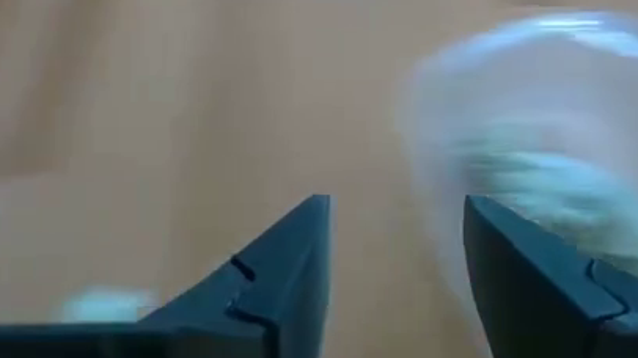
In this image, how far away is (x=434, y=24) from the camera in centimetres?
22.6

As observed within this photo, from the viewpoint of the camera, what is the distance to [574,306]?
0.211 ft

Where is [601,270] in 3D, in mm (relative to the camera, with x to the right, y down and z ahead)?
(41, 13, 71)

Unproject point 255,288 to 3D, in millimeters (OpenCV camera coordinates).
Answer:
(-8, 14, 68)

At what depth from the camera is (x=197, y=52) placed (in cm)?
22.9

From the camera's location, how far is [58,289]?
19.2 centimetres

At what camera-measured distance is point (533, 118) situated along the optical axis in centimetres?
20.2

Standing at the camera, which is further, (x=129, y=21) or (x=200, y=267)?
(x=129, y=21)

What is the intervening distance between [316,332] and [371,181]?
0.114 metres

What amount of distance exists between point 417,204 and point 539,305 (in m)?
0.120

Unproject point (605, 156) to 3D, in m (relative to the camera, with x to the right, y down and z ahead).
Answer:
(0.113, -0.009, 0.193)

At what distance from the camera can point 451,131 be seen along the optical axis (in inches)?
8.01

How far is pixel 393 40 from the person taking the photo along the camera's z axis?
0.224m

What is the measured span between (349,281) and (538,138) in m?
0.094

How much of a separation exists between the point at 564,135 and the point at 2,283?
8.62 inches

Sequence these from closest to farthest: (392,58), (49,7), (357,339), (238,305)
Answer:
(238,305), (357,339), (392,58), (49,7)

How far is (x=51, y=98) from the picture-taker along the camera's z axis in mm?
226

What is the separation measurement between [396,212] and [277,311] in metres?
0.134

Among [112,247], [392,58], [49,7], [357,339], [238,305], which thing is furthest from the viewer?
[49,7]

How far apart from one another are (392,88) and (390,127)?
0.019 m

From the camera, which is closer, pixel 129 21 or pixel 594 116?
pixel 594 116

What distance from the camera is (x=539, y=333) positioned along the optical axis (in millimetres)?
74

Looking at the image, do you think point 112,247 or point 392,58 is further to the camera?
point 392,58
